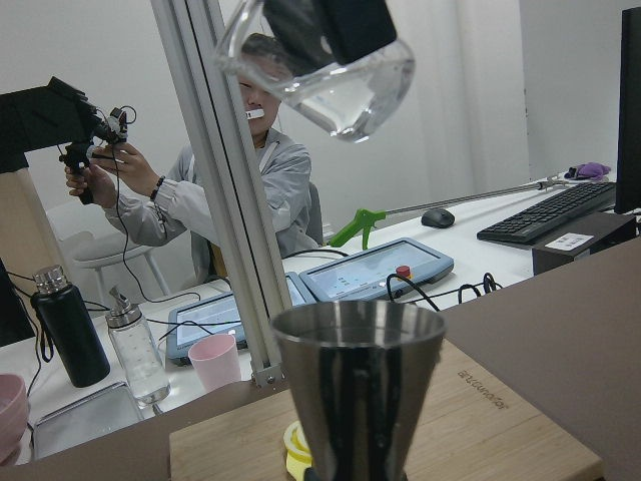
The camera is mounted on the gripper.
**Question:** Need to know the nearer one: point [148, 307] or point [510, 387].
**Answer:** point [510, 387]

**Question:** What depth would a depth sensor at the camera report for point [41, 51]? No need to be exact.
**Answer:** about 203 cm

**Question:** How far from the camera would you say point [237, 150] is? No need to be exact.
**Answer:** about 49 cm

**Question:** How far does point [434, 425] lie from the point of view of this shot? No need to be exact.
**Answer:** about 43 cm

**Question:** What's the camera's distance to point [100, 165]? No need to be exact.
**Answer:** about 109 cm

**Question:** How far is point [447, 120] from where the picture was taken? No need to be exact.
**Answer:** about 248 cm

